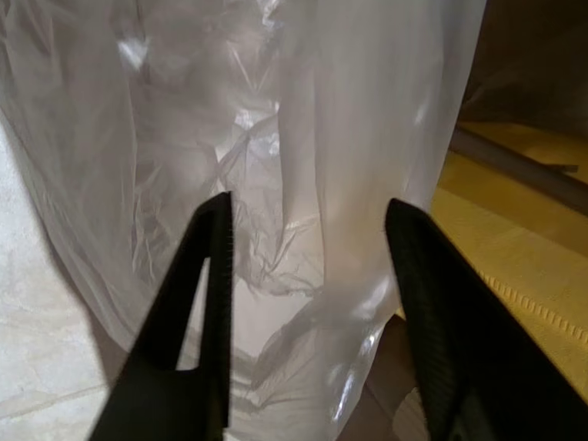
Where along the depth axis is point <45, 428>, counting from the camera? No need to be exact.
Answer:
Point <45, 428> sits about 47 centimeters away.
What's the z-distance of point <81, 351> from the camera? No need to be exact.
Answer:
Approximately 45 centimeters.
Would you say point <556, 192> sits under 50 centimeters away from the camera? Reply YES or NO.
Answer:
YES
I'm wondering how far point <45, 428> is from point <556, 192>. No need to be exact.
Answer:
Close to 49 centimeters.
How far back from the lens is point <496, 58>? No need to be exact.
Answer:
About 48 centimeters from the camera.
